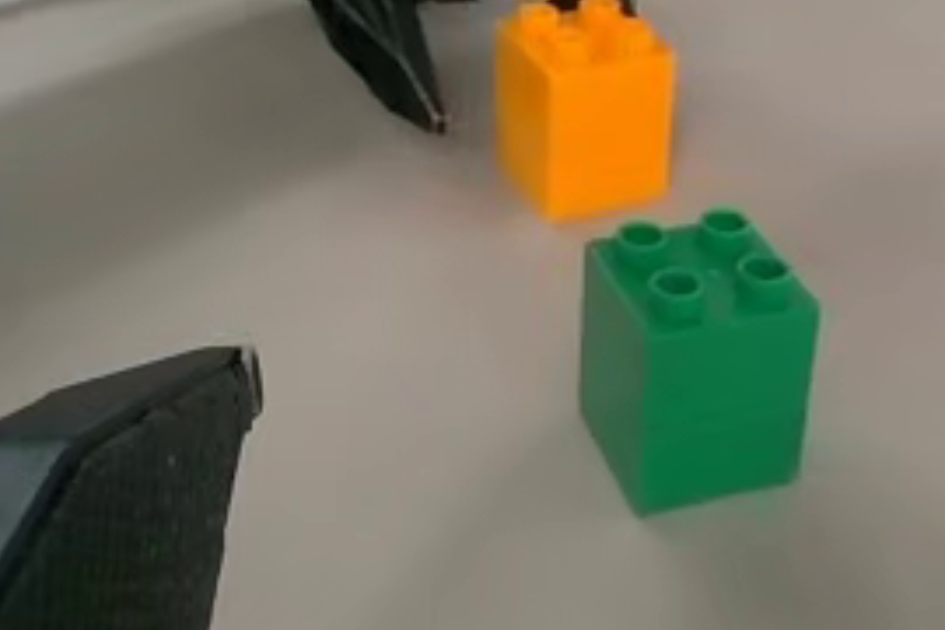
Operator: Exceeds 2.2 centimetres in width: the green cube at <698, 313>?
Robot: Yes.
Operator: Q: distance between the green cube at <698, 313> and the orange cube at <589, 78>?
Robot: 9.8 centimetres.
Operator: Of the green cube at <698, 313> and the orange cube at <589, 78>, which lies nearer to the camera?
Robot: The green cube.
